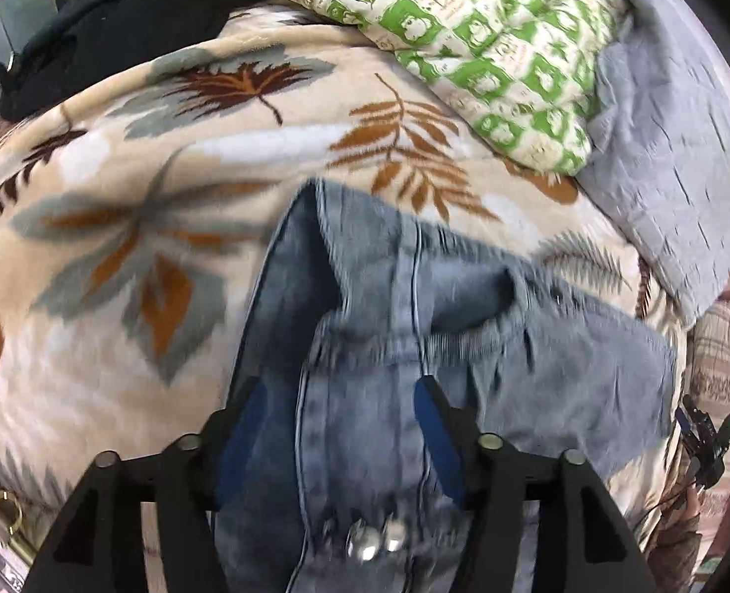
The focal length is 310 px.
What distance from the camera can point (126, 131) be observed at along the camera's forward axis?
0.443 ft

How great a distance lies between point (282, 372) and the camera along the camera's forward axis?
0.13 metres

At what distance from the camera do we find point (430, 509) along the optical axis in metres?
0.13

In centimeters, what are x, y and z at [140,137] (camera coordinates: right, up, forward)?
(-14.2, 10.5, 13.8)

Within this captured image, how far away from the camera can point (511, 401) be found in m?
0.16

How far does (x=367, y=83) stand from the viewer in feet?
0.68

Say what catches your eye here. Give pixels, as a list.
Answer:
- black garment [107,32]
- green-and-white patterned pillow [494,52]

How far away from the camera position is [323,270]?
5.61 inches

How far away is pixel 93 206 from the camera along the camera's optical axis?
0.360 ft

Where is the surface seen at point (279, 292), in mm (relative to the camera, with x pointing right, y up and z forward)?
(-40, 2, 138)

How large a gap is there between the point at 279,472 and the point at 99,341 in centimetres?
11.2

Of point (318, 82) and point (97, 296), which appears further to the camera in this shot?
point (318, 82)

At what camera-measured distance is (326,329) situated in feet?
0.45

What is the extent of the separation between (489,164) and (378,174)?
0.392 feet

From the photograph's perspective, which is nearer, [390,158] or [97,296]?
[97,296]

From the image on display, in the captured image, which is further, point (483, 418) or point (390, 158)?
point (390, 158)

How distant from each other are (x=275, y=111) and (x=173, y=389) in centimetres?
18.3

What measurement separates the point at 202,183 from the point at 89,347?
10.8 cm
